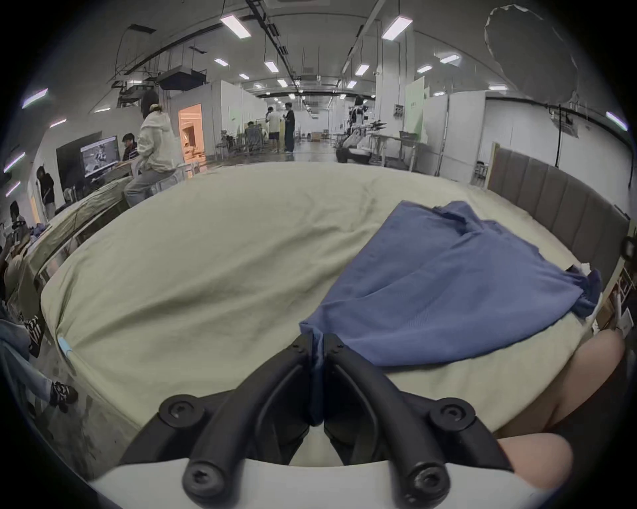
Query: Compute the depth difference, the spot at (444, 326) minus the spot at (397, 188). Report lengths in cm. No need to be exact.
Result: I'd say -42 cm.
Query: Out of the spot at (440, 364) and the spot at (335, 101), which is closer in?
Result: That would be the spot at (440, 364).
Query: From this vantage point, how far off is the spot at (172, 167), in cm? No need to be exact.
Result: 107 cm from the camera.
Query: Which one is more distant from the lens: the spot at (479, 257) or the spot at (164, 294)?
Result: the spot at (479, 257)
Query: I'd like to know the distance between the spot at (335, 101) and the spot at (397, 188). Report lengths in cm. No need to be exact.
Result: About 779 cm, straight-line.
